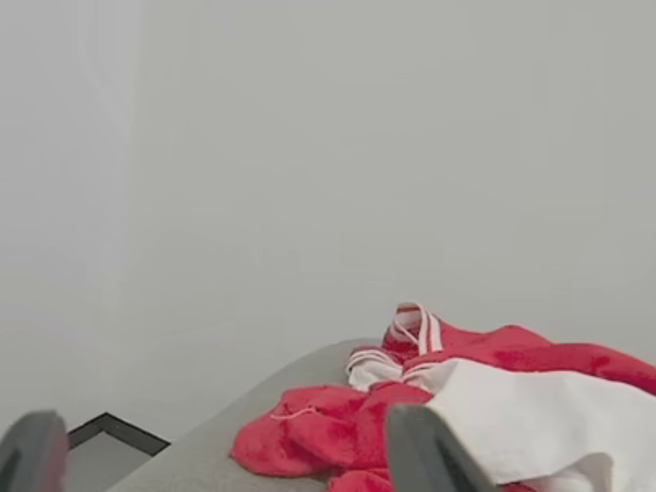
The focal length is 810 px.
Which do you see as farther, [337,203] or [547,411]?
[337,203]

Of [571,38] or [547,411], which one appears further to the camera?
[571,38]

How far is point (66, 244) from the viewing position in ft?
2.874

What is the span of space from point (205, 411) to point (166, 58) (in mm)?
412

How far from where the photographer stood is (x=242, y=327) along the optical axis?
896 millimetres

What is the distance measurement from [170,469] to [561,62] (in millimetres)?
465

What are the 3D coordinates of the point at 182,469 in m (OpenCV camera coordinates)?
(-0.079, 0.122, 0.421)

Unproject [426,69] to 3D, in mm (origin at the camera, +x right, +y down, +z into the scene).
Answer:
(83, -154, 738)

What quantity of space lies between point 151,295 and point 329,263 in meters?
0.250

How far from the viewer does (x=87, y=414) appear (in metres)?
1.001

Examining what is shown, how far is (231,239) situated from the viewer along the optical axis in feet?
2.875

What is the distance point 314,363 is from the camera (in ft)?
1.926

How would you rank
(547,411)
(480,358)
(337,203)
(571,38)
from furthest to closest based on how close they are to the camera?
(337,203) → (571,38) → (480,358) → (547,411)

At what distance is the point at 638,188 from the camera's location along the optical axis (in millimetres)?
680

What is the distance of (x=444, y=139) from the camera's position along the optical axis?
0.745 meters

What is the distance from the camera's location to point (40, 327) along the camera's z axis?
2.876 ft

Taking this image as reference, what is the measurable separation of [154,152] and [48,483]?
843 mm

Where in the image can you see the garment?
[498,447]
